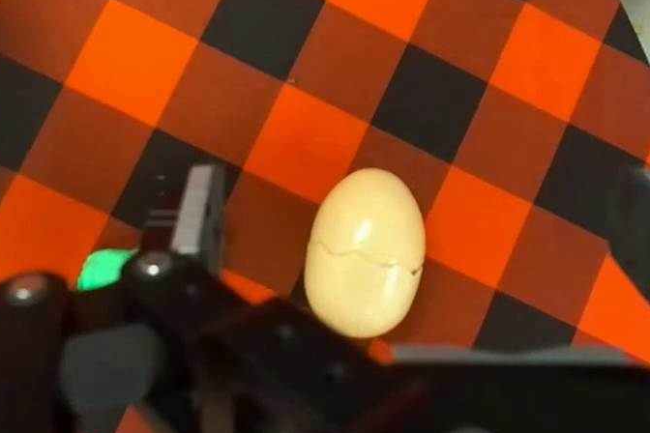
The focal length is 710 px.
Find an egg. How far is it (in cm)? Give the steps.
Pixel: (368, 236)
Endpoints: (310, 240), (422, 266)
Size in pixels = √((422 - 310)² + (266 - 240)²) = 115 px
Real size ≈ 4.3 cm
Distance from the camera = focal length × real size / size in pixels = 710 × 4.3 / 115 = 26.5 cm
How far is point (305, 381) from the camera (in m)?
0.084
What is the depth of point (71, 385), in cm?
10.4
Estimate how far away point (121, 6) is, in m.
0.302
